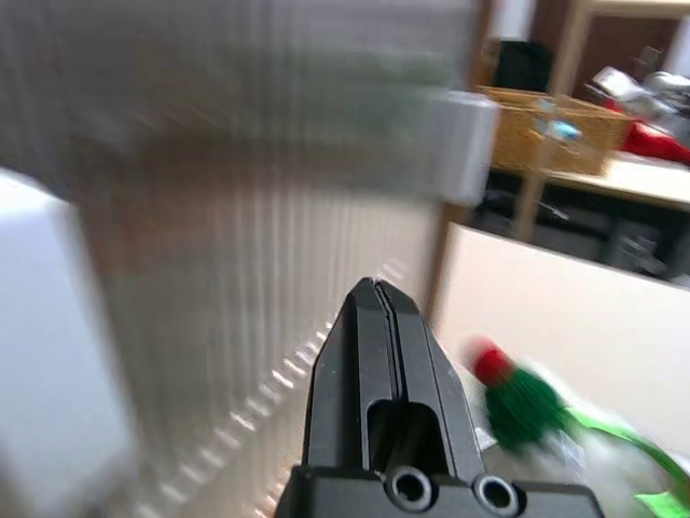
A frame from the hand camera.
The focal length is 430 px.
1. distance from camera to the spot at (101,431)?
about 66 mm
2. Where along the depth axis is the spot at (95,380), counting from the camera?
about 65 mm
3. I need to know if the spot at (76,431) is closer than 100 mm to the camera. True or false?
true
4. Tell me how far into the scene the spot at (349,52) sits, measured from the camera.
about 109 mm
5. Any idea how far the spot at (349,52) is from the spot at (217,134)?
about 49 mm
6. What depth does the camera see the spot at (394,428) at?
about 71 mm
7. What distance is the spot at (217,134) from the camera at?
about 80 mm
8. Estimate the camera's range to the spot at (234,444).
about 123 mm
